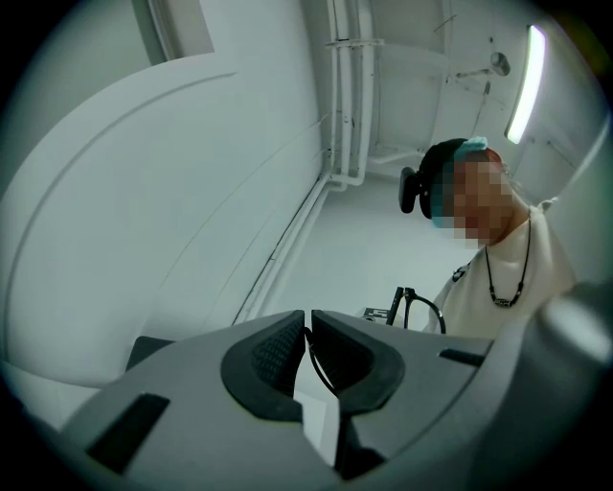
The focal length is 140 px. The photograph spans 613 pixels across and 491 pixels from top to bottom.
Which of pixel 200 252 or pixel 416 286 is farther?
pixel 416 286

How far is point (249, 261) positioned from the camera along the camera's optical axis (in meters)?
0.859

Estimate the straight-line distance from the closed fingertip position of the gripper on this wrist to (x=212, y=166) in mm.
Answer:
645

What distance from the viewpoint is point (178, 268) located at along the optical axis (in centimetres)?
44.8

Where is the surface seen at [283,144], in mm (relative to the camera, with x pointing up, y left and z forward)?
(666, 147, 873)

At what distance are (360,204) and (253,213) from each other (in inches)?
50.59

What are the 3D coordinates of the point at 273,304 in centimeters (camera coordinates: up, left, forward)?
(-46.4, 23.7, 100.9)

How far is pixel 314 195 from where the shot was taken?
4.675 ft

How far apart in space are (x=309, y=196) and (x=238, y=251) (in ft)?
3.044

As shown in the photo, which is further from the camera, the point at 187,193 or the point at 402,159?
the point at 402,159

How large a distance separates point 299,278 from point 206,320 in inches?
30.09

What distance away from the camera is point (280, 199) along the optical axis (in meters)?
1.011

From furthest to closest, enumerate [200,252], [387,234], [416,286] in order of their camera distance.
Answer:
[387,234] > [416,286] > [200,252]

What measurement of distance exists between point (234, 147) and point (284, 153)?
0.450 m

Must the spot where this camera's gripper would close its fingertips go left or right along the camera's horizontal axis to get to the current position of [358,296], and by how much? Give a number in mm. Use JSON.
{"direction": "right", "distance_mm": 423}

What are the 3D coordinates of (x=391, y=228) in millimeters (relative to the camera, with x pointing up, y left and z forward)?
(141, -912, 1406)

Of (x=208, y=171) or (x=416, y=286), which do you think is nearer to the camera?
(x=208, y=171)

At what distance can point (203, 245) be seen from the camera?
0.547 m

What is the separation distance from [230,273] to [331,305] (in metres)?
0.780

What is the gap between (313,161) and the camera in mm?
1362

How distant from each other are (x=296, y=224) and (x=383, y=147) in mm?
1620

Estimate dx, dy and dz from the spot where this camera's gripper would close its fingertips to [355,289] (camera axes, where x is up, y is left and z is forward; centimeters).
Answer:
(-33.7, -40.7, 101.8)

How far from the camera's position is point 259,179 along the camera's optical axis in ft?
2.525

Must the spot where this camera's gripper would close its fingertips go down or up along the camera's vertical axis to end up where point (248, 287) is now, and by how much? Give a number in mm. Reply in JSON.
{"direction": "down", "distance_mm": 245}

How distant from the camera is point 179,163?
35.7 centimetres

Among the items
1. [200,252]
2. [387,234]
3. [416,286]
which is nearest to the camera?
[200,252]

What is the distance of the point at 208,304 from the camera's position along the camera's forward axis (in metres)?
0.612
